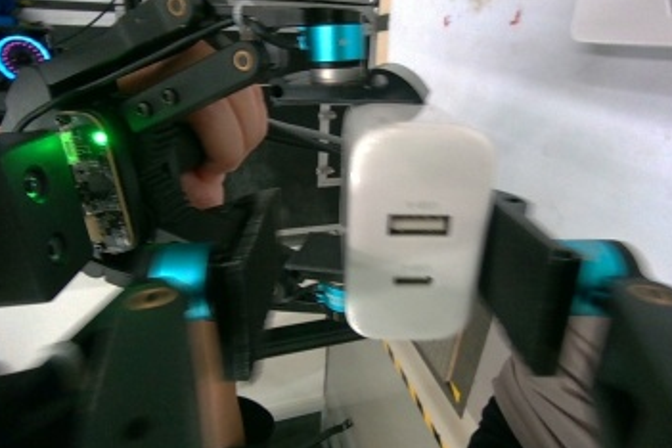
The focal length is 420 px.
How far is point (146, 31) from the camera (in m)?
0.118
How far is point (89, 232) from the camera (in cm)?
14.6
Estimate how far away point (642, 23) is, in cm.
19.3
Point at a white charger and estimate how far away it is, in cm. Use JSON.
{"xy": [418, 159], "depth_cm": 9.4}
